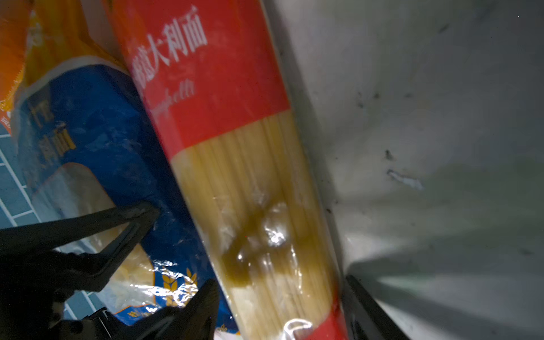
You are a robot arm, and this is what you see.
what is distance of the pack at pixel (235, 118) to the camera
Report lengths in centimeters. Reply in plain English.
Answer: The pack at pixel (235, 118) has a depth from the camera of 6.8 centimetres.
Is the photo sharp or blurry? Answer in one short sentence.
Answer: The photo is rather blurry and soft.
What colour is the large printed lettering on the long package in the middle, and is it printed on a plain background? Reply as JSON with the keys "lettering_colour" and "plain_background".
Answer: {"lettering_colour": "white", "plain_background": true}
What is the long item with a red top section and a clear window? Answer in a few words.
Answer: A pack of spaghetti
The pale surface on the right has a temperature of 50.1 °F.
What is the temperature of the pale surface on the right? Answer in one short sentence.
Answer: The pale surface on the right is at 50.1 °F.
